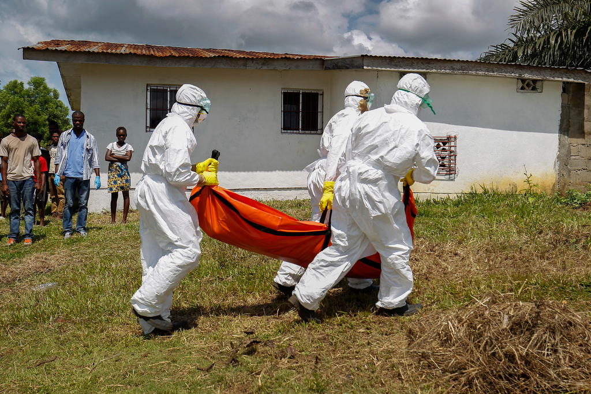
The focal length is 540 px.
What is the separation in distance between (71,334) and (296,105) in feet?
25.9

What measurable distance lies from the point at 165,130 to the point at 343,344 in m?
2.18

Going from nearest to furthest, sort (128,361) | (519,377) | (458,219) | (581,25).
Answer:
(519,377) → (128,361) → (458,219) → (581,25)

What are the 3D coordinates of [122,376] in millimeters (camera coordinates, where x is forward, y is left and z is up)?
(3693, 1183, -1229)

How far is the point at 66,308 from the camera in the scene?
512 cm

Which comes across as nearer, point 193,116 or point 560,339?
point 560,339

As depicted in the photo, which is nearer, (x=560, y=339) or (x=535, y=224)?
(x=560, y=339)

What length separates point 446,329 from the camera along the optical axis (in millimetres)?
3705

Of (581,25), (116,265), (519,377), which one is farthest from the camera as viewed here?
(581,25)

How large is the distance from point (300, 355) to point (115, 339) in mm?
1598

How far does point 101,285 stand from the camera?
18.9ft

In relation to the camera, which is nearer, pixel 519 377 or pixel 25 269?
pixel 519 377

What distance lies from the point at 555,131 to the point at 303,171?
5198mm

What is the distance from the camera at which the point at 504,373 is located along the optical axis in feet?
10.6

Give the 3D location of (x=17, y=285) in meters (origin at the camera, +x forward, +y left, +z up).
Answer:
(6.09, 3.14, -1.00)

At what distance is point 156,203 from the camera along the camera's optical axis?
4.23 metres

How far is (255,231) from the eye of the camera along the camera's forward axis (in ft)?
15.0

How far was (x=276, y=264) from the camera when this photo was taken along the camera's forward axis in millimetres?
6227

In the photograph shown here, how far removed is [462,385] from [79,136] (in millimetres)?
6921

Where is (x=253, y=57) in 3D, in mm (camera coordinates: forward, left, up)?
(10375, 816, 2686)

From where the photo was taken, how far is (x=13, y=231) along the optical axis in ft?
26.0

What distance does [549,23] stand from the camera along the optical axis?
1441 cm

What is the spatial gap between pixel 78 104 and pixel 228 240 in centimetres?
1633
